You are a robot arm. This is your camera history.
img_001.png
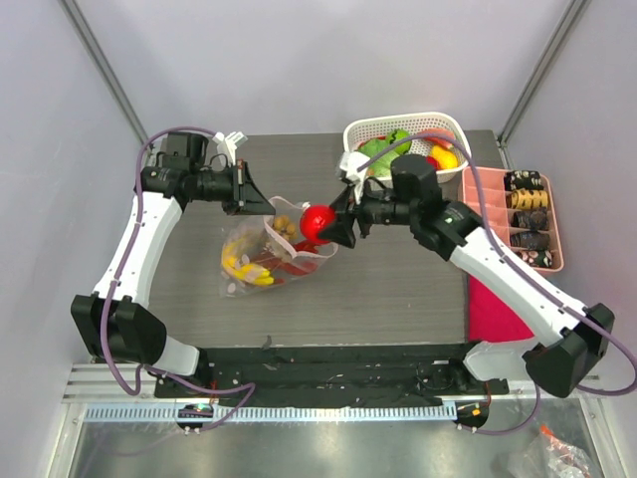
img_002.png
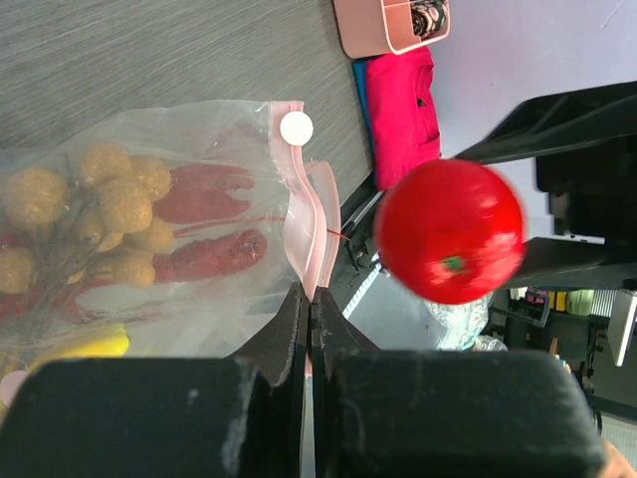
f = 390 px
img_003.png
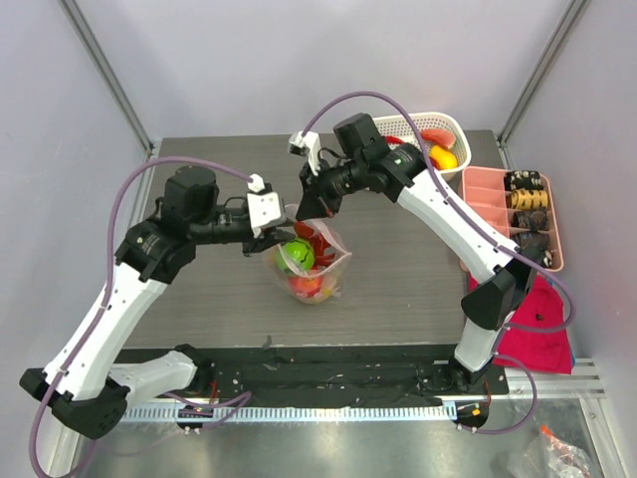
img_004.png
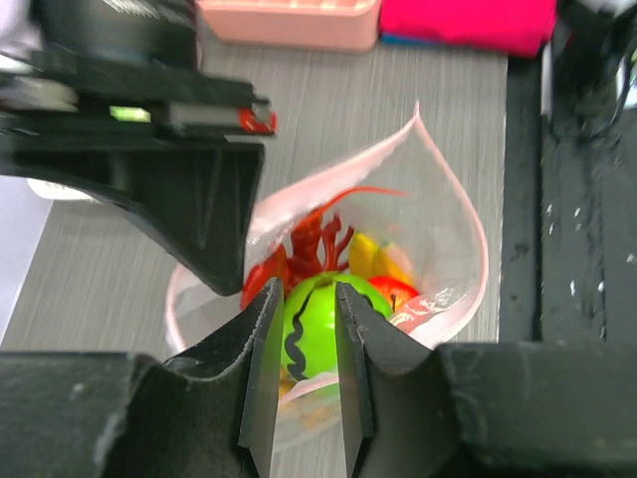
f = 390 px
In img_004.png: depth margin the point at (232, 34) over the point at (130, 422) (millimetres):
606
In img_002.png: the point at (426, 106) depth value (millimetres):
754
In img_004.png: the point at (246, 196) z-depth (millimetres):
189
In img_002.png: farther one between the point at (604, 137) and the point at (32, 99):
point at (32, 99)
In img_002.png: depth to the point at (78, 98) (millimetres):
323
